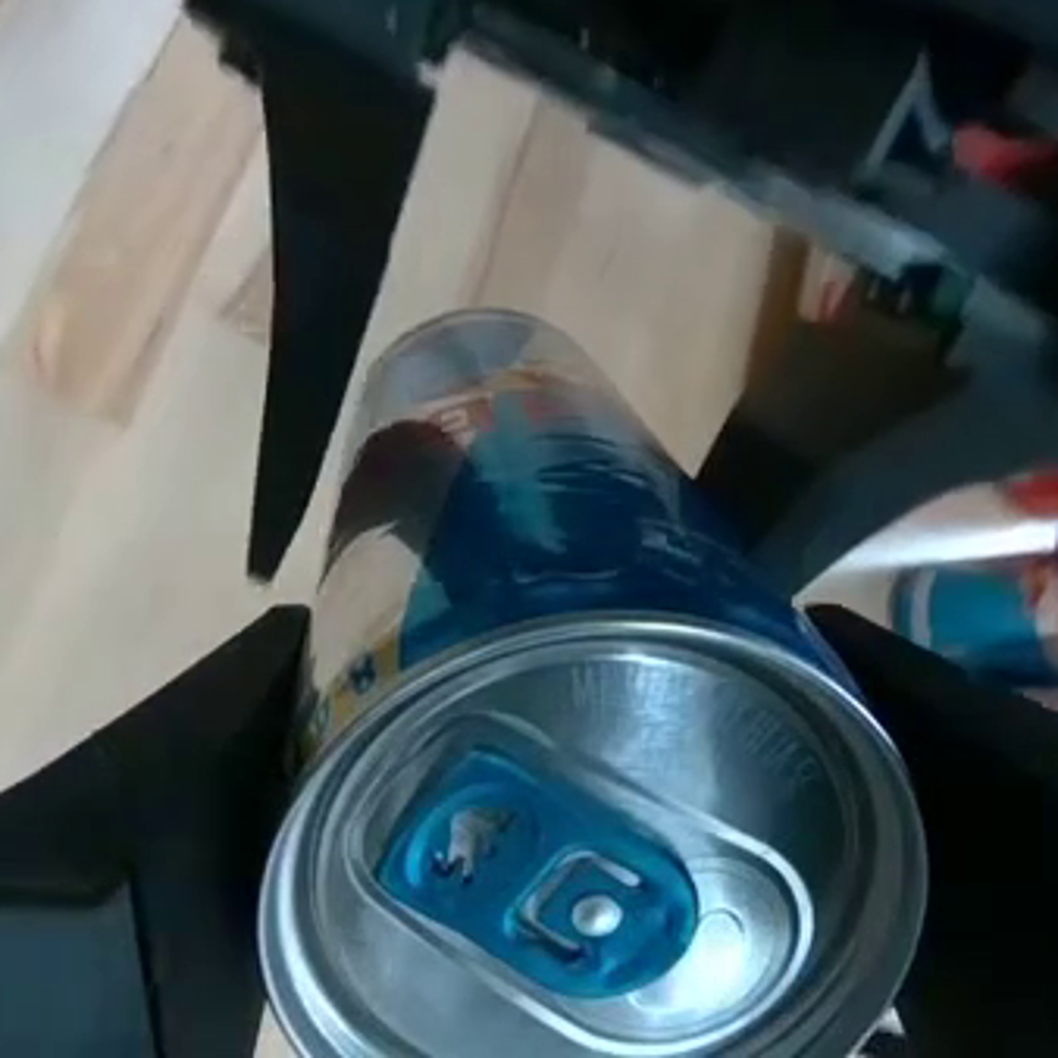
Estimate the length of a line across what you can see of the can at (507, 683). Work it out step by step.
Real span: about 4.1 cm
Opposite edges: (311, 683), (849, 683)
Apparent span = 849 - 311 = 538 px
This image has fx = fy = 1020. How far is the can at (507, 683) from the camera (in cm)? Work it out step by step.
Depth = focal length * real span / apparent span = 1020 * 4.1 / 538 = 7.8 cm
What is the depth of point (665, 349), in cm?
45.2
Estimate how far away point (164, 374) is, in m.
0.327
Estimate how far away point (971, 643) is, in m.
0.403
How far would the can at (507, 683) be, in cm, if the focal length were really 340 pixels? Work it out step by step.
Depth = focal length * real span / apparent span = 340 * 4.1 / 538 = 2.6 cm
